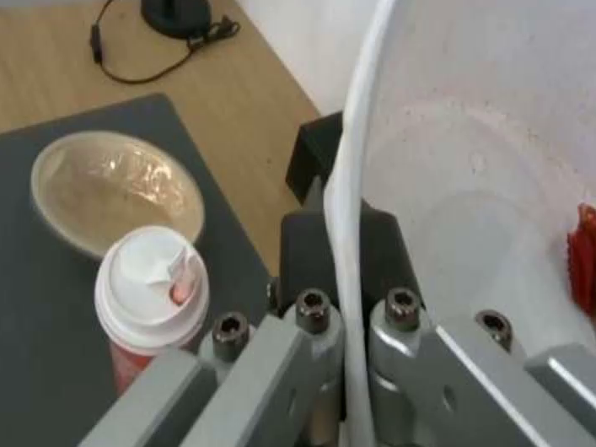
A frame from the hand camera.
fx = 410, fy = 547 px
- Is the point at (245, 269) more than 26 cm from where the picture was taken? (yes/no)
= yes
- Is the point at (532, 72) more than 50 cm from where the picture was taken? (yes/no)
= no
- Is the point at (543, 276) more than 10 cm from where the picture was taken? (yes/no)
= yes
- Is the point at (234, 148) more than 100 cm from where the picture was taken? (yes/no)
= no
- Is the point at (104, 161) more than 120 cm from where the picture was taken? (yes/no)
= no
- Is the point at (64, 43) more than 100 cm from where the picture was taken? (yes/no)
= no
